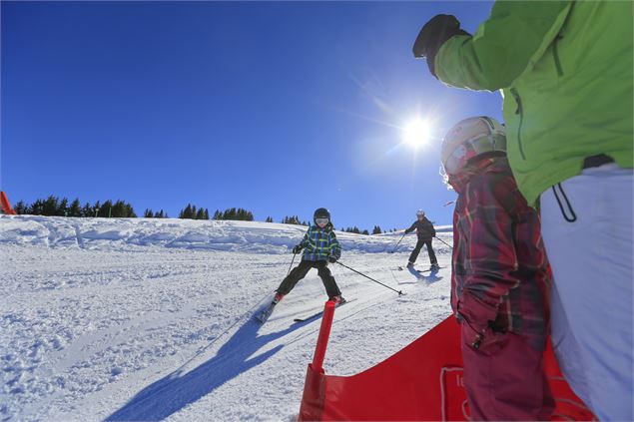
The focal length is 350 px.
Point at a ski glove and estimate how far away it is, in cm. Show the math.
Position in the image: (435, 38)
Edges: (419, 58), (452, 15)
Apparent size = √((452 − 419)² + (58 − 15)²) = 54 px
Actual size ≈ 18.2 cm
Depth = focal length × actual size / apparent size = 350 × 18.2 / 54 = 118.0 cm
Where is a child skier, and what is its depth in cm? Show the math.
Position in the image: (314, 258)
Edges: (263, 321), (329, 212)
Apparent size = √((329 − 263)² + (321 − 212)²) = 127 px
Actual size ≈ 126.9 cm
Depth = focal length × actual size / apparent size = 350 × 126.9 / 127 = 349.7 cm
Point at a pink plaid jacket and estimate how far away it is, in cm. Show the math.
Position in the image: (497, 256)
Edges: (483, 159), (509, 330)
Apparent size = √((509 − 483)² + (330 − 159)²) = 173 px
Actual size ≈ 57.3 cm
Depth = focal length × actual size / apparent size = 350 × 57.3 / 173 = 115.9 cm
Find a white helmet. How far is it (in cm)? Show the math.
Position in the image: (471, 142)
Edges: (441, 160), (501, 125)
Apparent size = √((501 − 441)² + (160 − 125)²) = 69 px
Actual size ≈ 27.5 cm
Depth = focal length × actual size / apparent size = 350 × 27.5 / 69 = 139.5 cm
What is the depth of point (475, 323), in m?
1.148
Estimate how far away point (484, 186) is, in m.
1.221
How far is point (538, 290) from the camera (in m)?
1.128
